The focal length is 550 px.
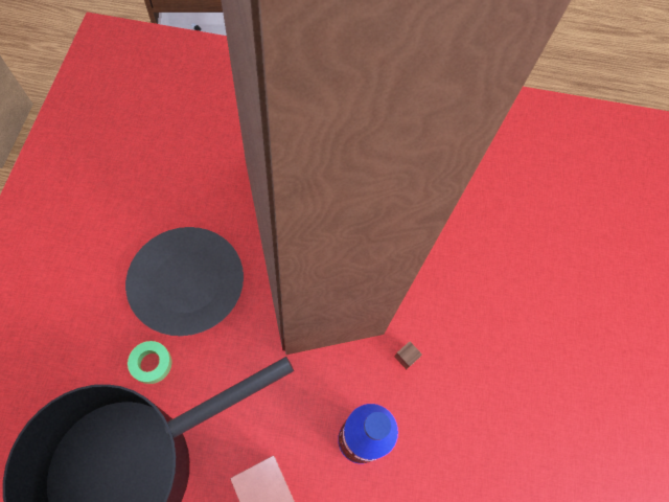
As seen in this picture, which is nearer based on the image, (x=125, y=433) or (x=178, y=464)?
(x=178, y=464)

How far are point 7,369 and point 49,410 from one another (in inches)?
6.58

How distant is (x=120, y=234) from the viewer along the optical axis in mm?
901

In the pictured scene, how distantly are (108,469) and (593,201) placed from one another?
2.922ft

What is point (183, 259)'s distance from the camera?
88.6cm

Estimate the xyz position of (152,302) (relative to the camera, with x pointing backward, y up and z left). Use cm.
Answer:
(-85.1, -8.0, 28.2)

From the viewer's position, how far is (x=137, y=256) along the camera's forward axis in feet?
2.861

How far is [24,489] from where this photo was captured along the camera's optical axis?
2.241 ft

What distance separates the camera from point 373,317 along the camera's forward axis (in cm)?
75.4

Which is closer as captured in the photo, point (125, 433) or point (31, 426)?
point (31, 426)

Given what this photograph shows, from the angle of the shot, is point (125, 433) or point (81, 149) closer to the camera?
point (125, 433)

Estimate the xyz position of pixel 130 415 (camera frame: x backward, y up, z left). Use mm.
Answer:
(-787, -235, 293)

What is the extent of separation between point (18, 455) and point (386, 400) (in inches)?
19.24

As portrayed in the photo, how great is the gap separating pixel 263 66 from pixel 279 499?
1.932ft

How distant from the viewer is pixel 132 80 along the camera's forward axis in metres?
1.027

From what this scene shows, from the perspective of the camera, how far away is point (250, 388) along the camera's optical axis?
686 mm

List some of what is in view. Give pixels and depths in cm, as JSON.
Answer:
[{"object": "bottle", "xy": [368, 434], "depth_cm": 62.2}, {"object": "plate", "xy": [184, 281], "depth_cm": 87.2}, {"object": "cube", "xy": [408, 355], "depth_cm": 82.5}]

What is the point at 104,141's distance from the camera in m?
0.969
